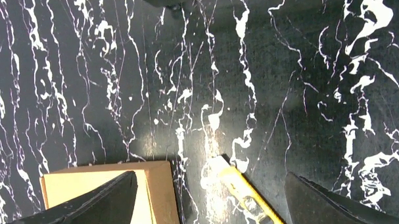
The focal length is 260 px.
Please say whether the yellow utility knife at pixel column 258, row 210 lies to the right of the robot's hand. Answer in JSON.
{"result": true}

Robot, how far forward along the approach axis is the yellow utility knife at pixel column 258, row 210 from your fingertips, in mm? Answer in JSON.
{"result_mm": 49}

